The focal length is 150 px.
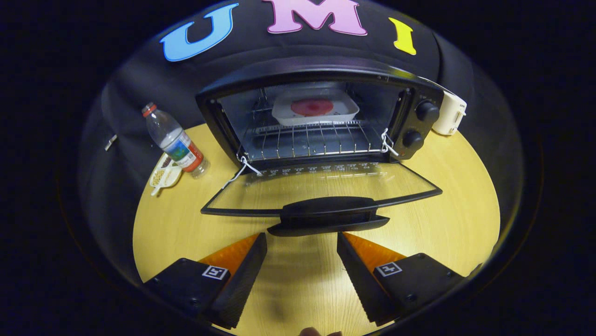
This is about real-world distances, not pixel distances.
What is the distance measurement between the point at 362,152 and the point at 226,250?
9.58 inches

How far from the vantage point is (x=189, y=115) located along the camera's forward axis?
1.506 feet

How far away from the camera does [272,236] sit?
0.672 feet

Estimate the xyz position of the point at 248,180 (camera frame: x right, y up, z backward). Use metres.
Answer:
(-0.096, -0.012, -0.263)

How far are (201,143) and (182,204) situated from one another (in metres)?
0.214

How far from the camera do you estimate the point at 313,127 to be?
0.285 metres

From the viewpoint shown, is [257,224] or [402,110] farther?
[257,224]

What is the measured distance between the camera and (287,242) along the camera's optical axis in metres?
0.198

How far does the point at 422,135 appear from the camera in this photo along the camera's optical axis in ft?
0.600

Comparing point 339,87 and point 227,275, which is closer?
point 227,275

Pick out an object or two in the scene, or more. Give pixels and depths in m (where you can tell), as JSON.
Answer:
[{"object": "white tray", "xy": [315, 108]}, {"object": "wire rack", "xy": [308, 141]}, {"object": "wooden table", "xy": [167, 224]}, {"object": "clear water bottle", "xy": [176, 141]}, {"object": "black toaster oven", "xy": [321, 75], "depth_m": 0.123}, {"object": "white appliance", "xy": [450, 111]}]

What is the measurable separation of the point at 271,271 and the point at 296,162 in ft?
0.655

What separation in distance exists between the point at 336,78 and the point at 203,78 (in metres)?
0.535

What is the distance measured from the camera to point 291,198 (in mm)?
236

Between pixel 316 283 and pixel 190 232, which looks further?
pixel 190 232

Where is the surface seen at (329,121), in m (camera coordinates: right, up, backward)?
(0.052, 0.116, -0.274)

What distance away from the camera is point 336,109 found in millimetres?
285

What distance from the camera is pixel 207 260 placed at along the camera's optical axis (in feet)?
0.261
